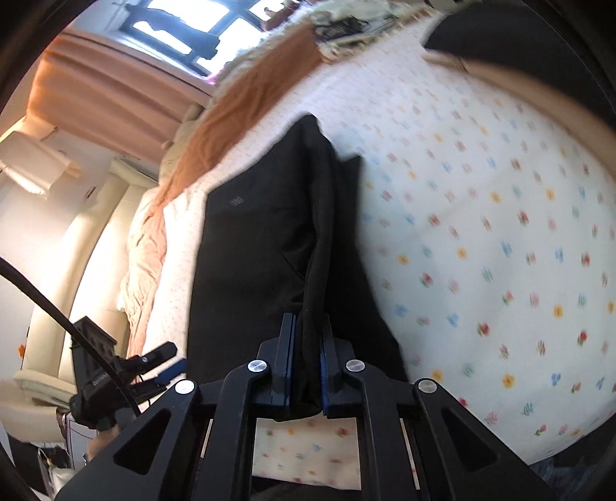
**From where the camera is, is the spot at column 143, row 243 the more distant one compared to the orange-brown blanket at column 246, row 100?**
yes

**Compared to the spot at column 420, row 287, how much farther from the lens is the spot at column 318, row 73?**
about 40.2 cm

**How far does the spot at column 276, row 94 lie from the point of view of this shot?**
about 66.7 cm

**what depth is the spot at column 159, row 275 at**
about 89.1 cm

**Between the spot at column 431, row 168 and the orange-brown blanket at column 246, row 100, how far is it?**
about 75.7 cm

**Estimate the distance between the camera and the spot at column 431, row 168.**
about 18.8 cm

